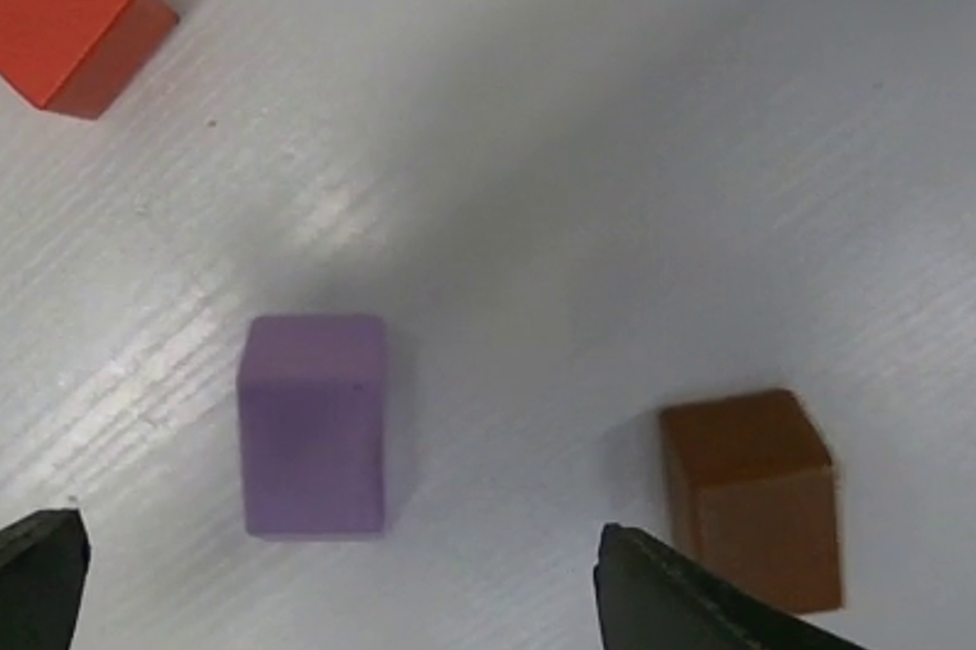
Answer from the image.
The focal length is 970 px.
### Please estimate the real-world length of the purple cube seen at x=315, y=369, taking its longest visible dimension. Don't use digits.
forty-nine millimetres

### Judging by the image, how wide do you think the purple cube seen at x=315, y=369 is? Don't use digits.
twenty-nine millimetres

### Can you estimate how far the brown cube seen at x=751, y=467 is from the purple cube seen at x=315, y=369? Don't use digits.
ninety-two millimetres

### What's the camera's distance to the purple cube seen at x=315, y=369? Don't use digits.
one hundred ninety-eight millimetres

